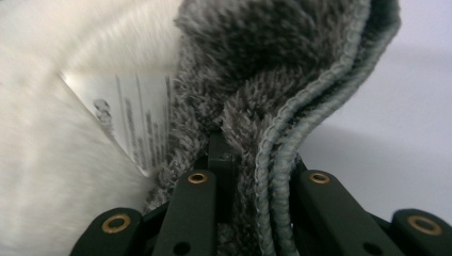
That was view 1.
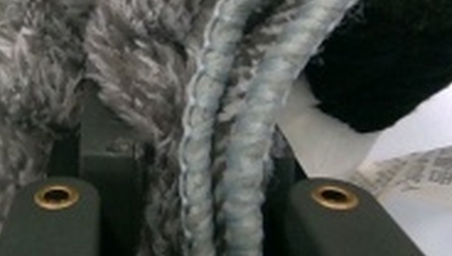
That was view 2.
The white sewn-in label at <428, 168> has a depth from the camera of 7.2 inches.
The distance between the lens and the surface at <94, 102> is 3.5 inches.
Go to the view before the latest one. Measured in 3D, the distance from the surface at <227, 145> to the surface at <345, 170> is 3.7 inches.
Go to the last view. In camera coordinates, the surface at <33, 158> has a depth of 4.1 inches.
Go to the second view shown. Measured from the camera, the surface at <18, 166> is 4.1 inches away.
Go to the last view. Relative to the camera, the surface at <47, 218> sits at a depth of 2.6 inches.
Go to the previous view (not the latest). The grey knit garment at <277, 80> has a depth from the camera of 3.1 inches.
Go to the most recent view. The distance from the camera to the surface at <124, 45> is 3.3 inches.
